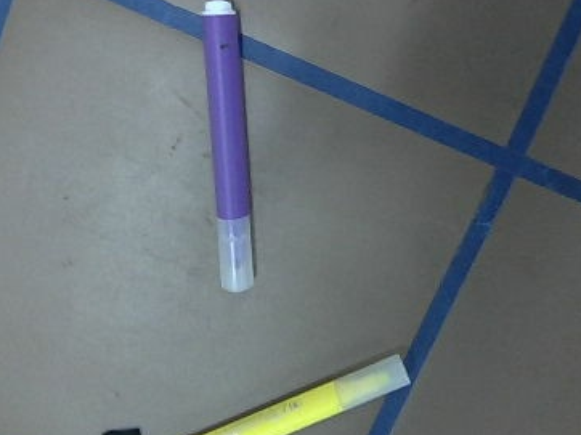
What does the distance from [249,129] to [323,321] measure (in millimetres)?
102

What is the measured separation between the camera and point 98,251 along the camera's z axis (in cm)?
36.2

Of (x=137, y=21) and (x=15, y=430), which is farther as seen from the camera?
(x=15, y=430)

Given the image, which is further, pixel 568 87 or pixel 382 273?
pixel 382 273

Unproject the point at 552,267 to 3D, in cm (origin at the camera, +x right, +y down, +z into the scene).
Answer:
(12.7, 2.4, 35.9)

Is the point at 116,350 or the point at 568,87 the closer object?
the point at 568,87

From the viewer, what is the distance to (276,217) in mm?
356

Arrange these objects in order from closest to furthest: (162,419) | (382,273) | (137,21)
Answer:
(137,21), (382,273), (162,419)

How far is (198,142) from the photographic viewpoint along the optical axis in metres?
0.347

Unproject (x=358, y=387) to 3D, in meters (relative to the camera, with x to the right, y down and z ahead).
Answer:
(0.033, 0.083, 0.369)

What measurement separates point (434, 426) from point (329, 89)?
0.588 ft

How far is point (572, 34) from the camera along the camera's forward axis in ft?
1.080

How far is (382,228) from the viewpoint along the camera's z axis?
14.01 inches

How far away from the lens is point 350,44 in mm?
333

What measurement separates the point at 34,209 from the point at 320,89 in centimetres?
14.7

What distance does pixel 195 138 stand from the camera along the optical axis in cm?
34.7

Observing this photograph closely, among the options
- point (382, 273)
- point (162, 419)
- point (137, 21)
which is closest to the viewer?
point (137, 21)

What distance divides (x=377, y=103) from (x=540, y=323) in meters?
0.136

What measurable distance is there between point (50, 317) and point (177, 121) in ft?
0.384

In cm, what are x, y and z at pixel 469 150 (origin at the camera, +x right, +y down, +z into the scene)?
(8.4, -3.2, 34.4)

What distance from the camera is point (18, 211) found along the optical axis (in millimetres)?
358

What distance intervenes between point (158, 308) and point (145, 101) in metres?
0.102

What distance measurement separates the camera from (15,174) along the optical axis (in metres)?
0.353
